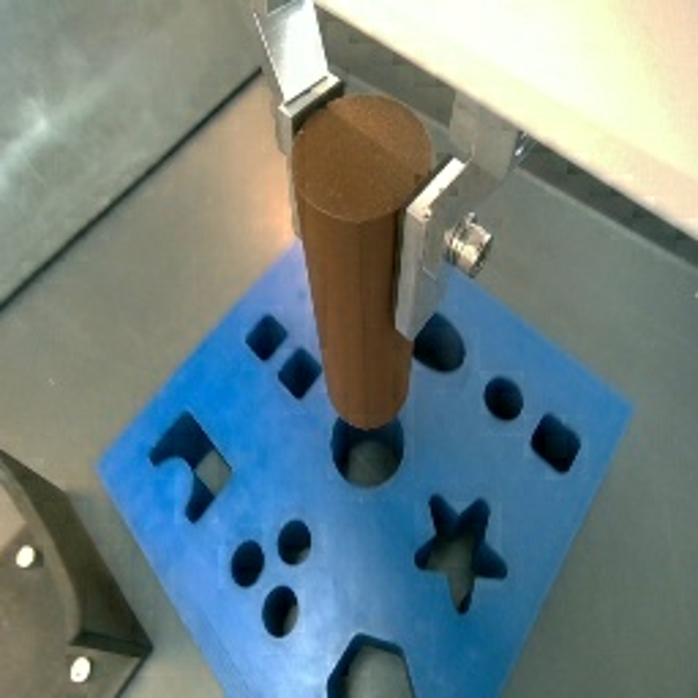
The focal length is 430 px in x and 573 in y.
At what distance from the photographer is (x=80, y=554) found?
25.8cm

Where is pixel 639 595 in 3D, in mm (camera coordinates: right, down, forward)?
(174, 108, 246)

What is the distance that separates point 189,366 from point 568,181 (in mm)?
335

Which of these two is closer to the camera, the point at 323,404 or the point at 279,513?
the point at 279,513

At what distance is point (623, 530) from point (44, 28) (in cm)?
57.5

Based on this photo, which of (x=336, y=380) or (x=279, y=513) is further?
(x=279, y=513)

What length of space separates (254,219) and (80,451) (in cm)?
20.9

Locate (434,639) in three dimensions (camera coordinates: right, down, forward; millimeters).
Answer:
(45, 106, 204)

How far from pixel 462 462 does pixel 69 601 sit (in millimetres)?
214

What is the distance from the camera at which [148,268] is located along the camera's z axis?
395mm

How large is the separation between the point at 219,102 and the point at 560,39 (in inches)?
18.88

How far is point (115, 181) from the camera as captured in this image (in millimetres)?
431

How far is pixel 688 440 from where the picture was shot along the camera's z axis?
28.0 cm

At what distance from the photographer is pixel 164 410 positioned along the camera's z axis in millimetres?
271

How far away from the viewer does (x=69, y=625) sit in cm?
20.6

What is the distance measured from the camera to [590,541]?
10.29 inches

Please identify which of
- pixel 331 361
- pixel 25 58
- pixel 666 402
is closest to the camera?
pixel 331 361

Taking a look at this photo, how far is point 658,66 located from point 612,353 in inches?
11.52

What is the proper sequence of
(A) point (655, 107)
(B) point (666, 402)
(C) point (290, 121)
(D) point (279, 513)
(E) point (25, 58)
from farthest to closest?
(E) point (25, 58)
(B) point (666, 402)
(D) point (279, 513)
(C) point (290, 121)
(A) point (655, 107)

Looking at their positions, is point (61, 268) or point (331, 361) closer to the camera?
point (331, 361)

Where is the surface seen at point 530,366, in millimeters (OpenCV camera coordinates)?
(115, 8, 258)

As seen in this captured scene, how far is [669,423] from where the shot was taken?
0.28 metres

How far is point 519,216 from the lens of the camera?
372mm
